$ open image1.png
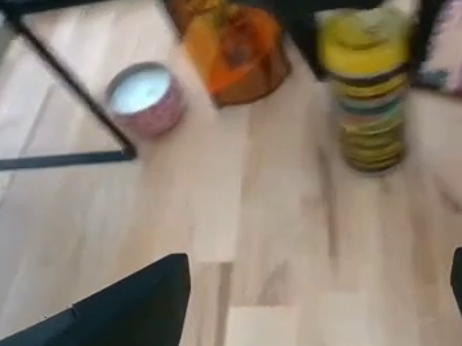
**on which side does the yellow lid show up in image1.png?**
right

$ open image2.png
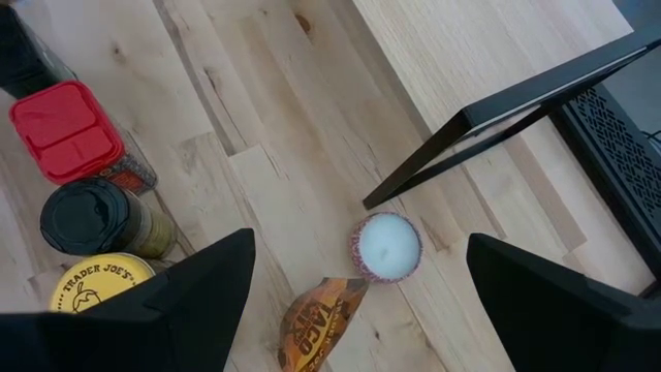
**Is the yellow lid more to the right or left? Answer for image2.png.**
left

